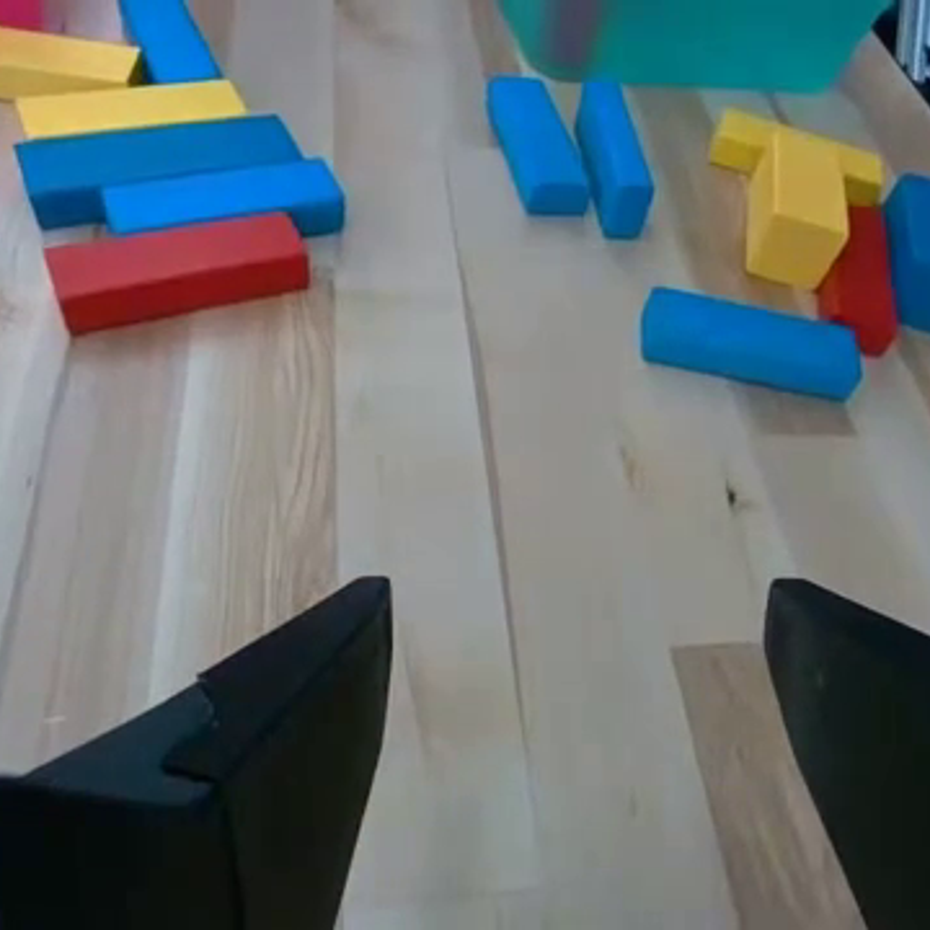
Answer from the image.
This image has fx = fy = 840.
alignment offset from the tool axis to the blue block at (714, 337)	right by 0.060 metres, up by 0.002 metres
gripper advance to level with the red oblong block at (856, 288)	0.222 metres
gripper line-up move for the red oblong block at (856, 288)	right by 0.120 metres, up by 0.014 metres
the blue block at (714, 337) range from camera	0.284 metres
